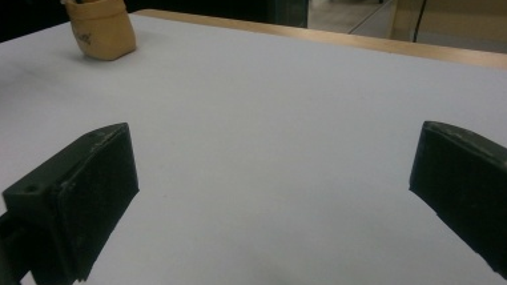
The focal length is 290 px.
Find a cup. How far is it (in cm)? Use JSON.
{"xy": [103, 25], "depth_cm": 37.9}
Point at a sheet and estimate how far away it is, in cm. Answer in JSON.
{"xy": [270, 101], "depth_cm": 29.1}
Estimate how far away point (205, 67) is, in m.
0.368
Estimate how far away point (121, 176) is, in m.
0.080
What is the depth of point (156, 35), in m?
0.481
